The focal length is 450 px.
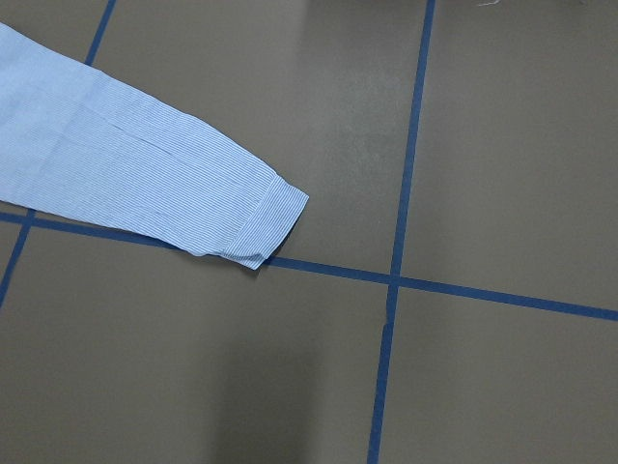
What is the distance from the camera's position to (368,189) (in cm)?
48.4

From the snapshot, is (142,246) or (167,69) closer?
(142,246)

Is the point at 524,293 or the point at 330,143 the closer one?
the point at 524,293

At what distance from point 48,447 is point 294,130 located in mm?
404

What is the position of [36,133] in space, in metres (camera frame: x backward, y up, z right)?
(-0.518, 0.112, -0.318)

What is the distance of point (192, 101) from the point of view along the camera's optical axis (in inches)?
20.61

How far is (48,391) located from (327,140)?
0.39 meters

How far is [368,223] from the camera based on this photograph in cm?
47.3

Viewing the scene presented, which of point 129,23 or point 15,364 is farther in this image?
point 129,23

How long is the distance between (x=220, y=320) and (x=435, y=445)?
234 millimetres

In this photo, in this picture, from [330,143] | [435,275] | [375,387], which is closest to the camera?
[375,387]

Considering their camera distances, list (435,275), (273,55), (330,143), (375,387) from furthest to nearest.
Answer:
(273,55)
(330,143)
(435,275)
(375,387)

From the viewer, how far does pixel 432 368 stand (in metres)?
0.43

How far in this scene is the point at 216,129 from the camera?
51.3cm

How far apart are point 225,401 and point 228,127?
0.29m

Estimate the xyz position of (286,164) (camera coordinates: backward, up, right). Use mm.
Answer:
(-497, 73, -27)

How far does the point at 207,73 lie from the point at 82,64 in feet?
0.51

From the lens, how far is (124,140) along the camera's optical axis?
1.683 feet

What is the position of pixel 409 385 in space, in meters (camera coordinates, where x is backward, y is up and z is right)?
(-0.426, -0.147, 0.095)

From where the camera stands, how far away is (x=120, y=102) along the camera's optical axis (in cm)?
52.7

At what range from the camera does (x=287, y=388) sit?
429 millimetres

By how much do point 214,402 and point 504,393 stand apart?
275mm

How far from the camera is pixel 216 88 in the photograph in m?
0.53
